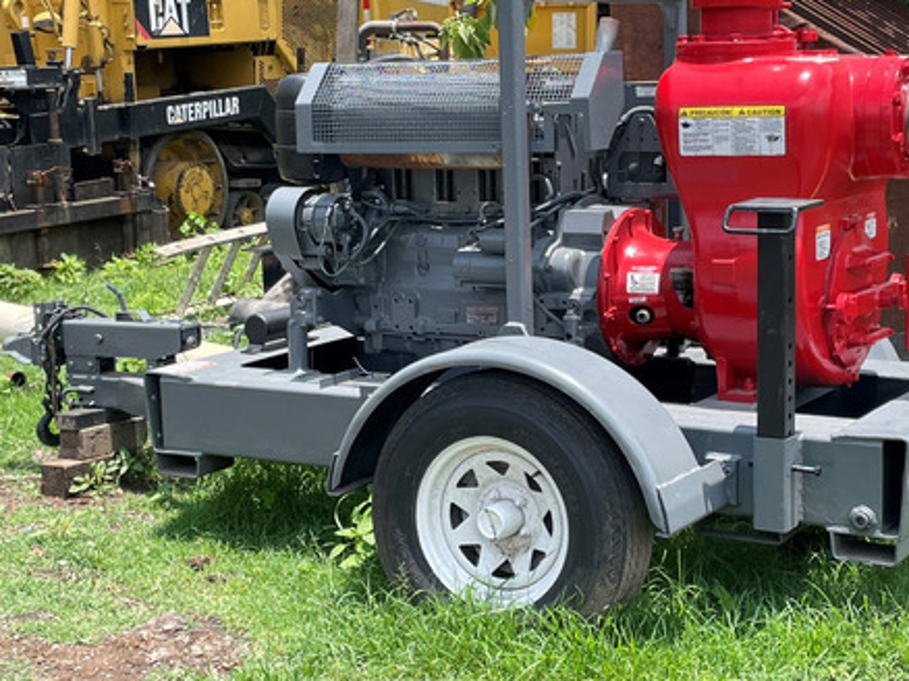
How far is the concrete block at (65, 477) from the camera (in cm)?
578.1
